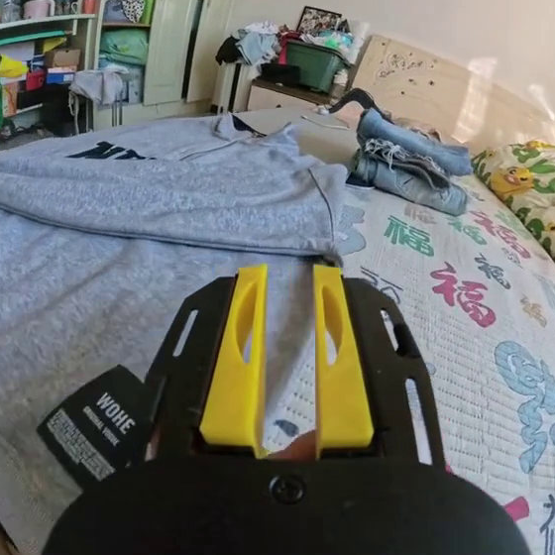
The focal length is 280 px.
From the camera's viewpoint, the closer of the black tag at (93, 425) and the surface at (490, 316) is the black tag at (93, 425).
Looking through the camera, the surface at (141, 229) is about 32.0 centimetres away.
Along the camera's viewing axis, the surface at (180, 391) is 6.9 centimetres out.
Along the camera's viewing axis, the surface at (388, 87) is 188.7 centimetres out.
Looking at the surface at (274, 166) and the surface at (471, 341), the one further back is the surface at (274, 166).
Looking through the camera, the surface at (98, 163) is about 42.2 centimetres away.
